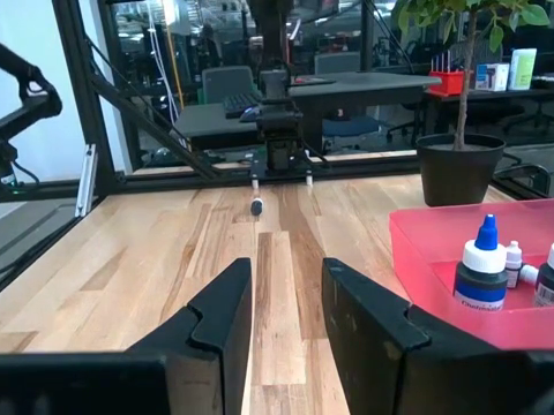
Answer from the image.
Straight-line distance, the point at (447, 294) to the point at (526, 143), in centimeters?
About 413.7 cm.
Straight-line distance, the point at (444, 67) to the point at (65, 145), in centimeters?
About 298.6 cm.
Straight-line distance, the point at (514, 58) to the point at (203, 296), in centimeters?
About 280.5 cm.
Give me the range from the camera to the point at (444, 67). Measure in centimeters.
Somewhere near 260.3 cm.
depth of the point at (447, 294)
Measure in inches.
Roughly 11.1 in from the viewpoint.
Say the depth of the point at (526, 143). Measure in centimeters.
About 369.2 cm.
